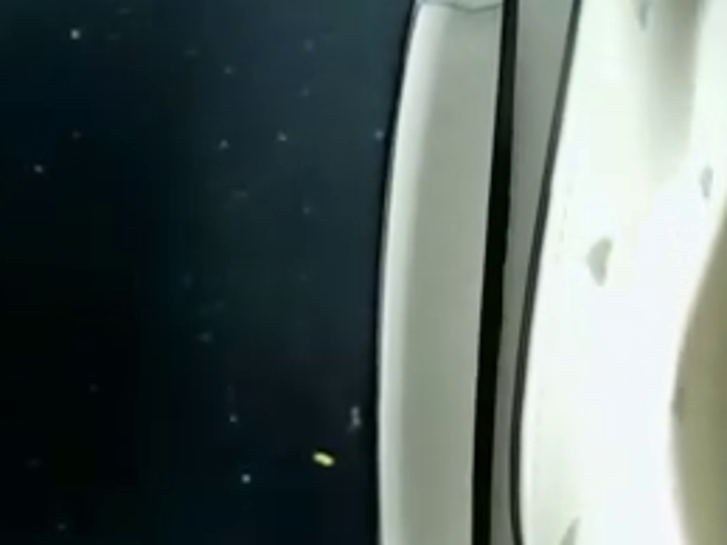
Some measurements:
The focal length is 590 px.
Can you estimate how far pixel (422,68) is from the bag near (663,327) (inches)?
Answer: Around 3.1 in.
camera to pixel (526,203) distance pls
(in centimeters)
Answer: Estimated at 12.7 cm.
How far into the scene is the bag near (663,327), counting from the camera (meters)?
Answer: I'd say 0.099 m.
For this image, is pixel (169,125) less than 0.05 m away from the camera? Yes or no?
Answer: No
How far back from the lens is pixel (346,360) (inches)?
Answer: Depth: 4.6 in.
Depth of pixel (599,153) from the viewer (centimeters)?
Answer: The depth is 9.3 cm.
